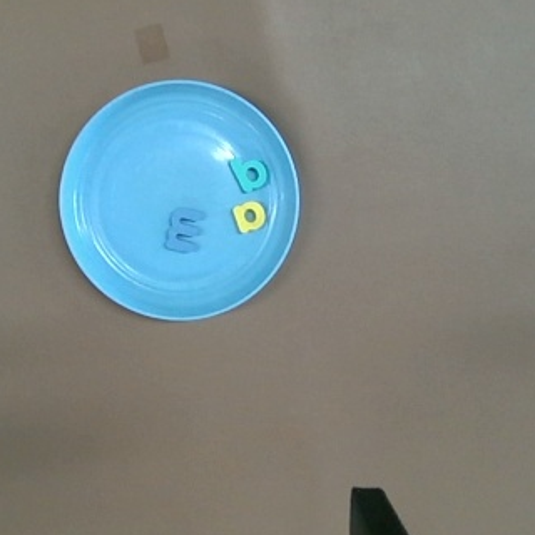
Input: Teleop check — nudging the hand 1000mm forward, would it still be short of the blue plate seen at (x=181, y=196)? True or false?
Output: False
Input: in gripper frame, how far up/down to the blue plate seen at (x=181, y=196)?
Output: 80mm up
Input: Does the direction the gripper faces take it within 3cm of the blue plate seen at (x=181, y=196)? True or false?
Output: False
